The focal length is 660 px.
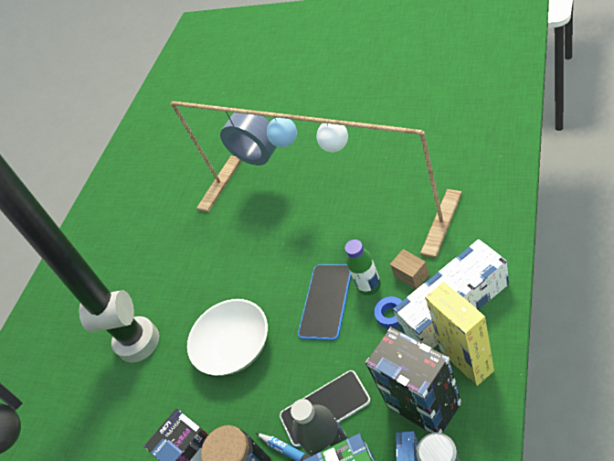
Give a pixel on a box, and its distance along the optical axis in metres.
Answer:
(460,332), 0.923 metres

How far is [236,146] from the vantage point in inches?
53.91

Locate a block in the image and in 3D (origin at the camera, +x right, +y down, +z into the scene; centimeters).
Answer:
[409, 269], at (18.3, 6.9, 116.2)

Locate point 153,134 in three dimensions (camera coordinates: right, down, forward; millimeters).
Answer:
(-392, -246, 1701)

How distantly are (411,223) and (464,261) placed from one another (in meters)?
0.198

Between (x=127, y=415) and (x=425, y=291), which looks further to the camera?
(x=127, y=415)

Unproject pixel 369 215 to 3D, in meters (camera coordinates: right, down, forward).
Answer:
(0.127, -0.031, 1.323)

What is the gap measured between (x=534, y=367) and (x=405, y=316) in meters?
0.853

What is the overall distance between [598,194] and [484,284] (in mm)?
1158

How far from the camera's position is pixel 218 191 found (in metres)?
1.481

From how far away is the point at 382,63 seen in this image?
5.281ft

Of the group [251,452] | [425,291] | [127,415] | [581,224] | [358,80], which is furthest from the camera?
[581,224]

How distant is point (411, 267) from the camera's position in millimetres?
1163

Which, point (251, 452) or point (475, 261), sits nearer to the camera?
point (251, 452)

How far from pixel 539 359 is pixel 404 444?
0.956 m

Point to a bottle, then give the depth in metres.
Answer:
(362, 268), 1.141 metres

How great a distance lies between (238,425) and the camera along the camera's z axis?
1.124m

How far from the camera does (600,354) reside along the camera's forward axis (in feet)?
5.645

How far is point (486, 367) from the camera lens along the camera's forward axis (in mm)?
1018

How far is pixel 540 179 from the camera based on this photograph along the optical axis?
213.4 centimetres
